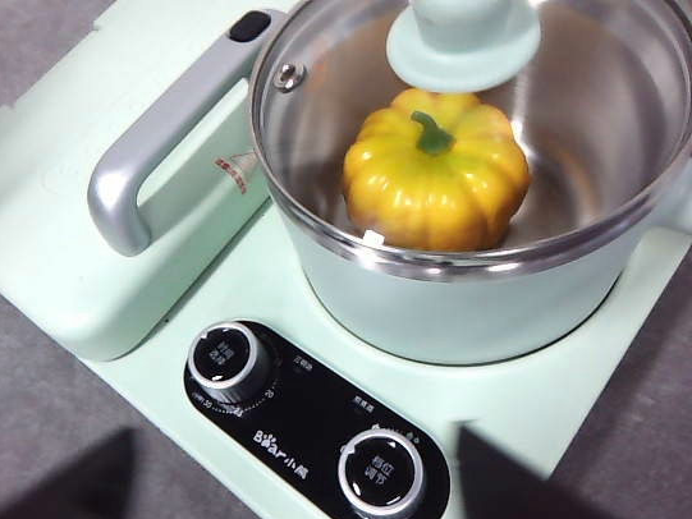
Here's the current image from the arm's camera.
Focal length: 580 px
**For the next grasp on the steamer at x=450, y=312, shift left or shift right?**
right

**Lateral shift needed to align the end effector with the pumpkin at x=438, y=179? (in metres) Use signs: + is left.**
-0.059

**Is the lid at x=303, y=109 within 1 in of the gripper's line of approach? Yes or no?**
No

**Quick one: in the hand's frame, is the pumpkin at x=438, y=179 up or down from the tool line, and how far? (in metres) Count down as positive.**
-0.034

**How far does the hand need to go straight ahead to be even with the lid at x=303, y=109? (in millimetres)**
159

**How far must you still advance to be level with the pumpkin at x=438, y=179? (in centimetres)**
13.8

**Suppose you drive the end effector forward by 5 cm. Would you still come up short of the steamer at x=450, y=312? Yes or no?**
Yes

